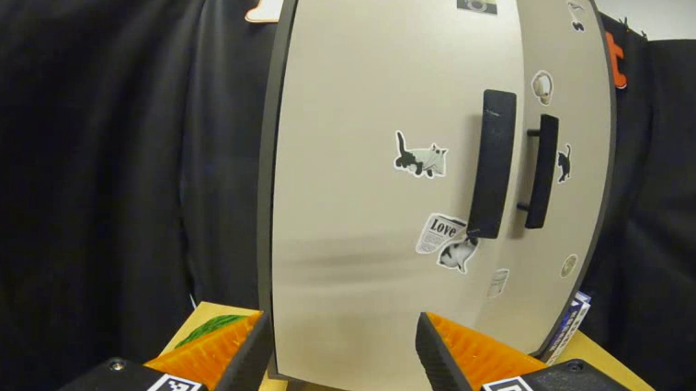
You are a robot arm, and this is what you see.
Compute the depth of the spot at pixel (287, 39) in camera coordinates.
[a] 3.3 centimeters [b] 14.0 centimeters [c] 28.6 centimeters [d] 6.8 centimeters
c
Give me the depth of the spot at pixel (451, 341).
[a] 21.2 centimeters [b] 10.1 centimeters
b
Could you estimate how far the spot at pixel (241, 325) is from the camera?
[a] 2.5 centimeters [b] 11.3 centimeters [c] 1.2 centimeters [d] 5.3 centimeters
b
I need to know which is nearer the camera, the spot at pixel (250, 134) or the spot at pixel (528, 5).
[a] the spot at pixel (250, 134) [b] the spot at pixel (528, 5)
b
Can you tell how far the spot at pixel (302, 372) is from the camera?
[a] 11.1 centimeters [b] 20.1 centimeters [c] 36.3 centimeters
c
